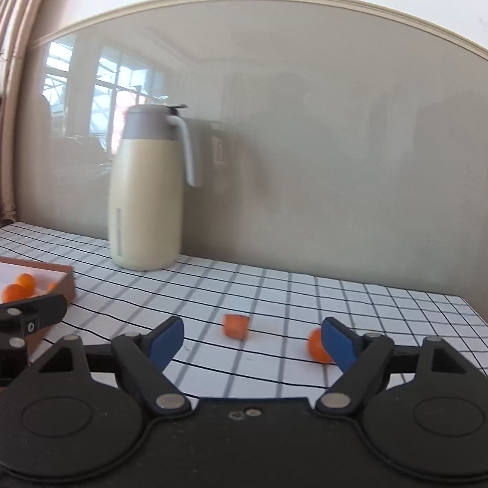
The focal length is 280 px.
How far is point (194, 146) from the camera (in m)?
0.40
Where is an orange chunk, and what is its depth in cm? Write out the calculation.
Pixel: (237, 326)
Opposite edges: (221, 324), (248, 329)
Apparent size = sqrt((248 - 221)^2 + (329 - 324)^2) = 27 px
Physical size: about 3.1 cm
Distance from the camera = focal length * physical size / apparent size = 280 * 3.1 / 27 = 32.1 cm
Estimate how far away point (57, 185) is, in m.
0.59
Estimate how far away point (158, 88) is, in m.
0.48
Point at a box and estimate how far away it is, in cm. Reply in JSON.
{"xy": [68, 280], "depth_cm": 31.2}
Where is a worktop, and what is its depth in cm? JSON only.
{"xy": [392, 312], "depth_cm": 41.6}
